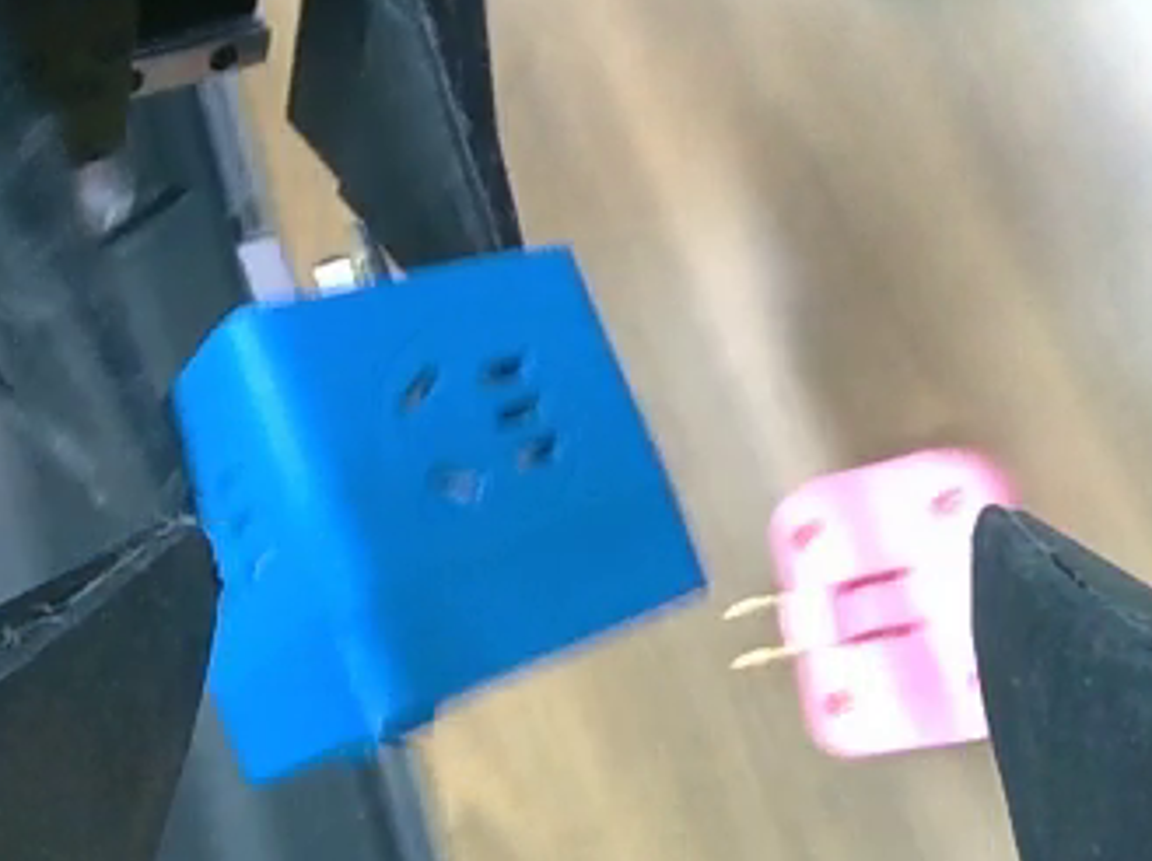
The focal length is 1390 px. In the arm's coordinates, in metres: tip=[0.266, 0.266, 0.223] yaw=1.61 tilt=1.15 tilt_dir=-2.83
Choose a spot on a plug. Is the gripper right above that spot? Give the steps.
Plug: pixel (432, 488)
Where the gripper would land: (1067, 596)
Offset right in the picture ≈ -0.040 m
Offset up in the picture ≈ 0.011 m
Picture right, in the arm's axes = (cos(yaw), sin(yaw)) = (cos(1.61), sin(1.61)) = (-0.039, 0.999)
Picture up, in the arm's axes = (-sin(yaw), cos(yaw)) = (-0.999, -0.039)
Move = offset right × picture right + offset up × picture up = -0.040 × (-0.039, 0.999) + 0.011 × (-0.999, -0.039) = (-0.009, -0.040) m
New position = tip + move = (0.266, 0.266) + (-0.009, -0.040) = (0.257, 0.226) m
Distance to move = √((-0.009)² + (-0.040)²) = 0.041 m
Lined up (within 0.02 m)? 0.041 ≥ 0.02, so no
